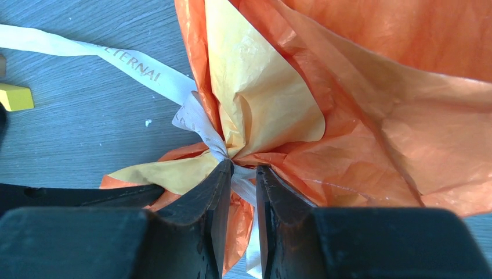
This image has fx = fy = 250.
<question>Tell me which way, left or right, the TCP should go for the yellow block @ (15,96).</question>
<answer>left</answer>
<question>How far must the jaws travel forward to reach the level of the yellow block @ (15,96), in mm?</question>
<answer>~148 millimetres</answer>
